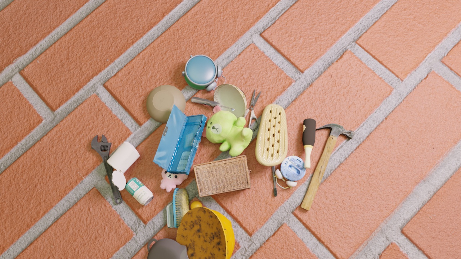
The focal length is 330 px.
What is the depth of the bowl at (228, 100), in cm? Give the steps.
Opposite edges: (236, 86), (236, 116)
Physical size ≈ 11.2 cm
Size in the image = 116 − 86 = 30 px
Distance = focal length × physical size / size in the image = 330 × 11.2 / 30 = 123.2 cm
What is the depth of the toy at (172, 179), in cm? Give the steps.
Opposite edges: (161, 176), (188, 176)
Physical size ≈ 9.5 cm
Size in the image = 188 − 161 = 27 px
Distance = focal length × physical size / size in the image = 330 × 9.5 / 27 = 116.1 cm
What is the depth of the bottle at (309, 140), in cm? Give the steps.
Opposite edges: (309, 118), (306, 168)
Physical size ≈ 17.9 cm
Size in the image = √((309 − 306)² + (168 − 118)²) = 50 px
Distance = focal length × physical size / size in the image = 330 × 17.9 / 50 = 118.1 cm
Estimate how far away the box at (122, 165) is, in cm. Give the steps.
Opposite edges: (131, 144), (113, 183)
Physical size ≈ 15.3 cm
Size in the image = √((131 − 113)² + (183 − 144)²) = 43 px
Distance = focal length × physical size / size in the image = 330 × 15.3 / 43 = 117.4 cm
